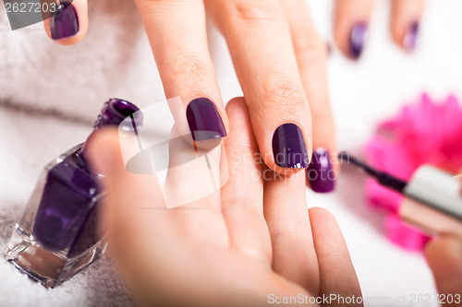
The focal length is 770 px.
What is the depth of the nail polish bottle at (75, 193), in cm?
23.2
